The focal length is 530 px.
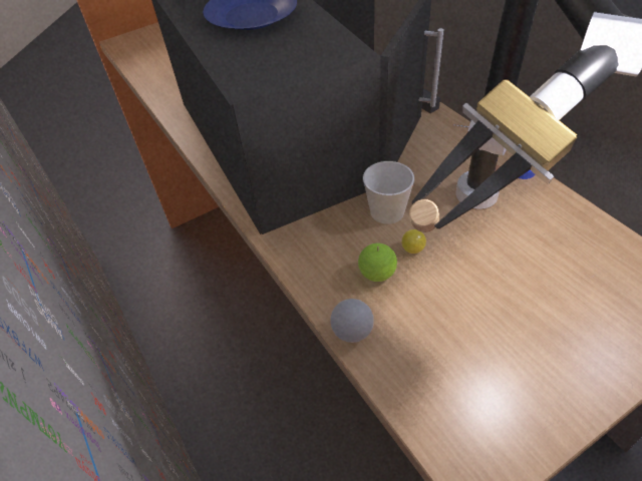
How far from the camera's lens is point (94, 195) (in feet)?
7.577

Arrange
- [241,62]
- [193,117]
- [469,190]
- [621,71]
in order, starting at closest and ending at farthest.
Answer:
[621,71] → [241,62] → [469,190] → [193,117]

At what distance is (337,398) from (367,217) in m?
0.809

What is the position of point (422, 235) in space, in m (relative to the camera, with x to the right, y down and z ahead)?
(0.176, -0.008, 0.909)

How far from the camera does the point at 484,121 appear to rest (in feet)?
1.997

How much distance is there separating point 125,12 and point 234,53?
862mm

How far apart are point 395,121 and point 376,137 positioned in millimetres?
64

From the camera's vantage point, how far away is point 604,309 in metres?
0.832

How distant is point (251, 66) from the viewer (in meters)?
0.846

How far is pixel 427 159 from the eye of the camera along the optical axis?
1098 millimetres

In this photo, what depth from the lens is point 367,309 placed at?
79.5 centimetres

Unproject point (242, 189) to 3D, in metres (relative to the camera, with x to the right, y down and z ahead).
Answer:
(-0.146, -0.094, 0.978)

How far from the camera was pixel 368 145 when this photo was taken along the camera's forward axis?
3.153 ft

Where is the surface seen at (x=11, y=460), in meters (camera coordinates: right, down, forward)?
(-0.186, 0.132, 0.316)

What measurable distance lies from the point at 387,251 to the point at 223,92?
36.1 cm

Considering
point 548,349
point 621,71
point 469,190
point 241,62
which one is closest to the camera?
point 621,71

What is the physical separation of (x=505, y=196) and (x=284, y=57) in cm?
49.1

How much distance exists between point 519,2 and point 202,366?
1.395 meters

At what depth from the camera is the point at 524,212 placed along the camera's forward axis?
0.980 meters

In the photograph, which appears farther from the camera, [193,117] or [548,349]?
[193,117]

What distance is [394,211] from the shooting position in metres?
0.954

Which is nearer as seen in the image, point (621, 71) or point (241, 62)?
point (621, 71)
